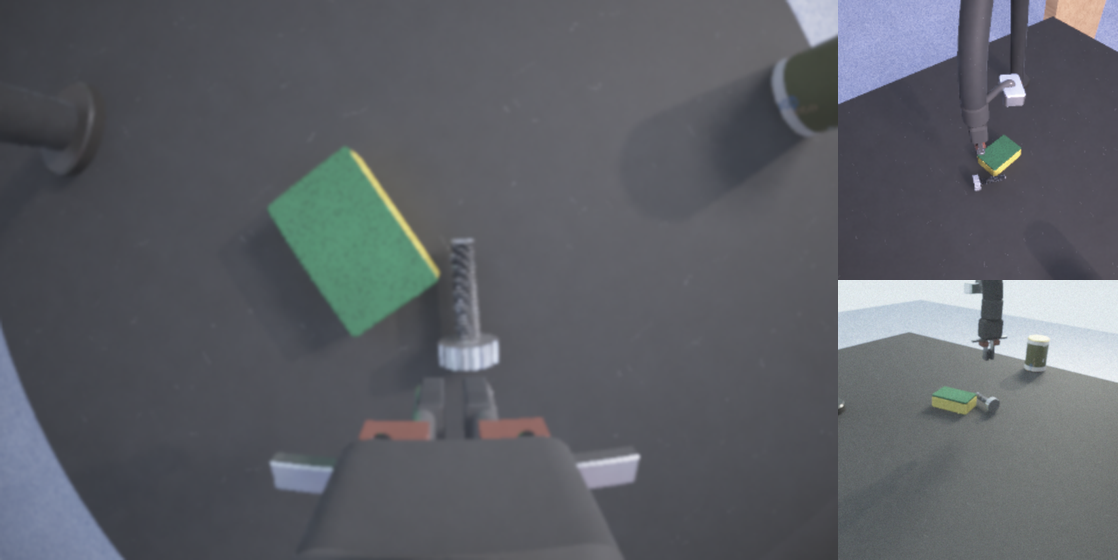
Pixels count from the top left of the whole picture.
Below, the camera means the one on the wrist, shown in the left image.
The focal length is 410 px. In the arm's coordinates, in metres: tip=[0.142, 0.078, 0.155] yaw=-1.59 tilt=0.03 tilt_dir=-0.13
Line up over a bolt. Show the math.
Bolt: at (469, 338)
Spot straight below the gripper: (451, 320)
Gap right in the image ≈ 0.011 m
Gap up in the image ≈ -0.007 m
Image right, in the arm's axes = (cos(yaw), sin(yaw)) = (cos(-1.59), sin(-1.59)) = (-0.019, -1.000)
Image up, in the arm's axes = (-sin(yaw), cos(yaw)) = (1.000, -0.019)
Move = gap right · image right + gap up · image up = 0.011 · (-0.019, -1.000) + (-0.007) · (1.000, -0.019) = (-0.007, -0.011) m
New position = tip + move = (0.142, 0.078) + (-0.007, -0.011) = (0.135, 0.067) m
Distance to move = √((-0.007)² + (-0.011)²) = 0.013 m
Lined up before moving (within 0.02 m)? 0.013 < 0.02, so yes
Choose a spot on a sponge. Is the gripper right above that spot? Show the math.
Sponge: at (353, 241)
Spot straight below the gripper: (451, 320)
Gap right in the image ≈ -0.057 m
Gap up in the image ≈ 0.055 m
Image right, in the arm's axes = (cos(yaw), sin(yaw)) = (cos(-1.59), sin(-1.59)) = (-0.019, -1.000)
Image up, in the arm's axes = (-sin(yaw), cos(yaw)) = (1.000, -0.019)
Move = gap right · image right + gap up · image up = -0.057 · (-0.019, -1.000) + 0.055 · (1.000, -0.019) = (0.056, 0.056) m
New position = tip + move = (0.142, 0.078) + (0.056, 0.056) = (0.198, 0.134) m
Distance to move = √(0.056² + 0.056²) = 0.079 m
Lined up (within 0.02 m)? 0.079 ≥ 0.02, so no
